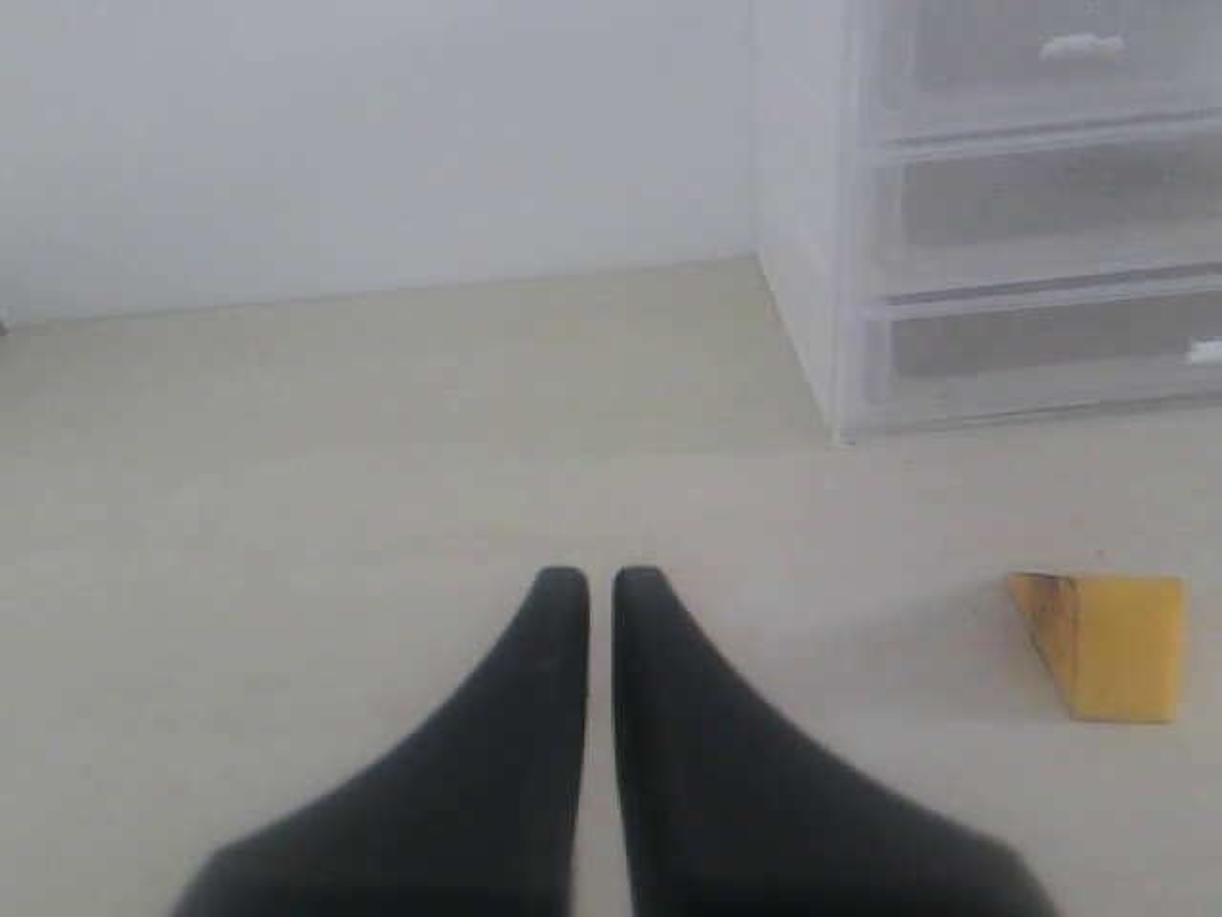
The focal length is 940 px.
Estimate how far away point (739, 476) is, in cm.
46.2
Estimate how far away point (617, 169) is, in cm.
64.7
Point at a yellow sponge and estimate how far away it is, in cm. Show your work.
Position in the image: (1104, 631)
Endpoints: (1091, 718), (1096, 577)
Size in pixels = √((1096 − 1091)² + (718 − 577)²) = 141 px
True size ≈ 5.0 cm
Depth = focal length × true size ÷ size in pixels = 940 × 5.0 ÷ 141 = 33.3 cm
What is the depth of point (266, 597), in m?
0.420
